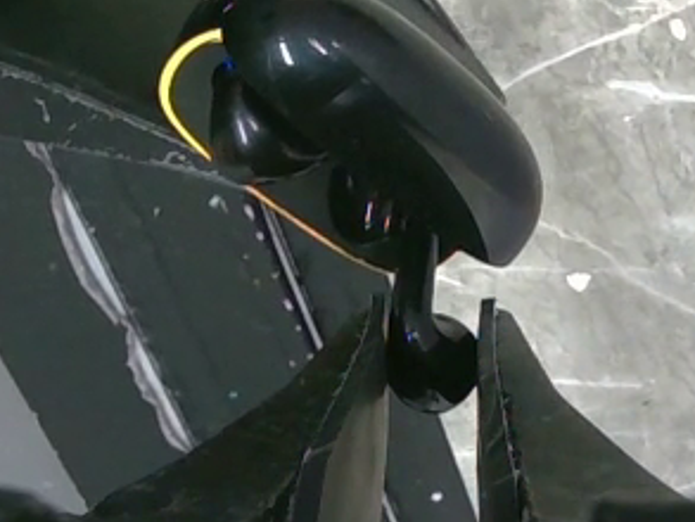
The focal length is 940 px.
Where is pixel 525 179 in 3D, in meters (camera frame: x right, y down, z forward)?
(0.024, -0.011, 0.125)

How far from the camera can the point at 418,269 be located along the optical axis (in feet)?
0.473

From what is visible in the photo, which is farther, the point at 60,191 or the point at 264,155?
the point at 60,191

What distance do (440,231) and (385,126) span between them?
0.019 m

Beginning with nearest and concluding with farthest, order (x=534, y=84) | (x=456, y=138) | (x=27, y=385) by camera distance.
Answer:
(x=456, y=138)
(x=534, y=84)
(x=27, y=385)

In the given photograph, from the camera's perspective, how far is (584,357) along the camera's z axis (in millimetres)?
387

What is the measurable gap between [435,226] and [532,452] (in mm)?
49

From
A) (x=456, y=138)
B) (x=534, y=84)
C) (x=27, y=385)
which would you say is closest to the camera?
(x=456, y=138)

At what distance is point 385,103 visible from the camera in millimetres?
116

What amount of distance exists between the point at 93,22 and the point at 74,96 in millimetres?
15

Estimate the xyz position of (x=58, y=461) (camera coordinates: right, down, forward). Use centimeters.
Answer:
(-11.9, 8.3, 41.0)

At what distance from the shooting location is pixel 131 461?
16.01 inches

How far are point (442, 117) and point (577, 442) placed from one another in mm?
47

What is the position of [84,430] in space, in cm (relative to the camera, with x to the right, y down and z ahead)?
(-10.7, 6.9, 40.2)

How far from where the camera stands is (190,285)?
0.378 m

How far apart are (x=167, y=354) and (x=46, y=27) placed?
26.3 cm

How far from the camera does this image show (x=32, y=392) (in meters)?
0.396

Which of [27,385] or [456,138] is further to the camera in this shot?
[27,385]

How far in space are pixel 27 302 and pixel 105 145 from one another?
9.97 inches

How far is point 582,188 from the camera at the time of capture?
1.174 feet

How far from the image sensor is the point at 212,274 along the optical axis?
1.233 ft

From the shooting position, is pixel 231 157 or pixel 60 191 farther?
pixel 60 191

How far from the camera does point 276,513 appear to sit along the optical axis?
7.2 cm
